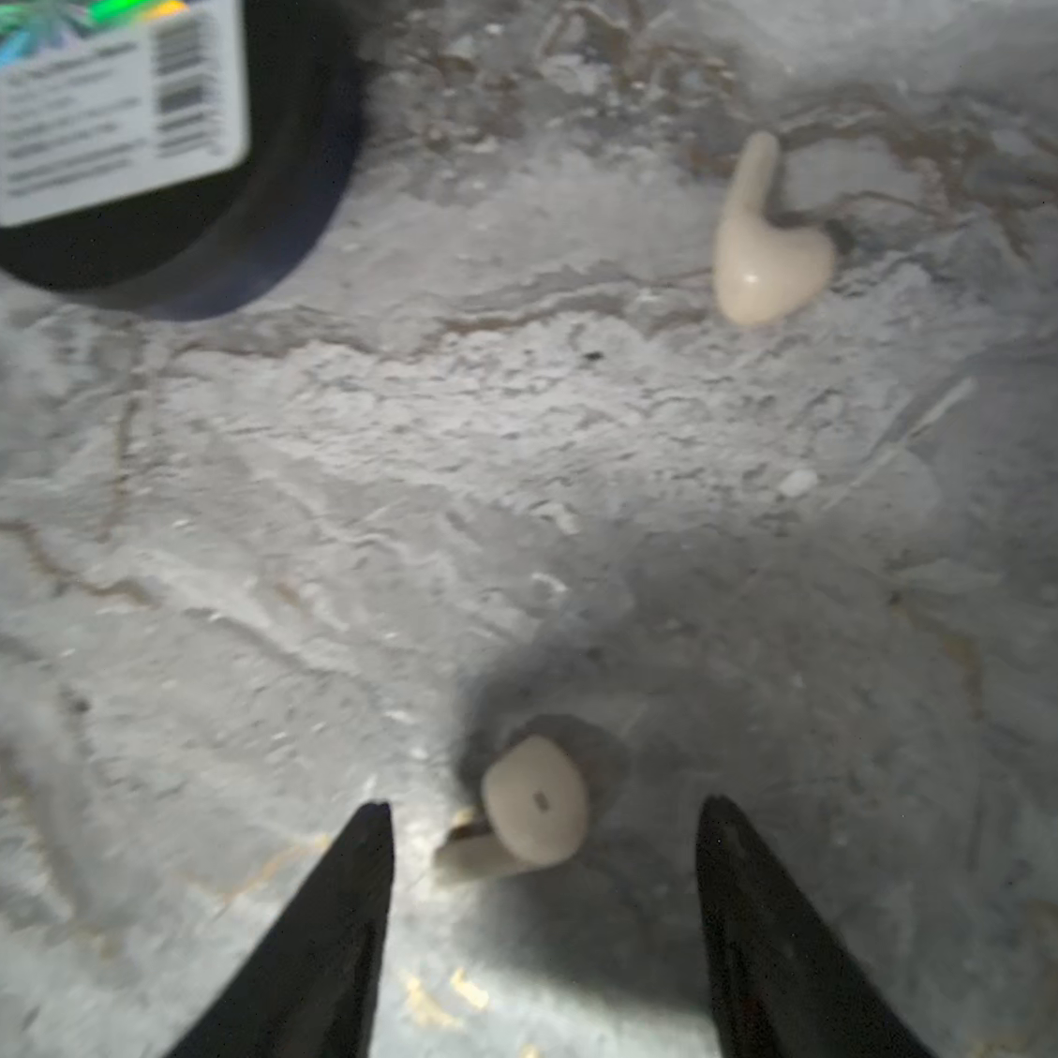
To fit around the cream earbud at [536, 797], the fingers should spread 1.7 centimeters.
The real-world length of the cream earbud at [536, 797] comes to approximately 2.5 centimeters.
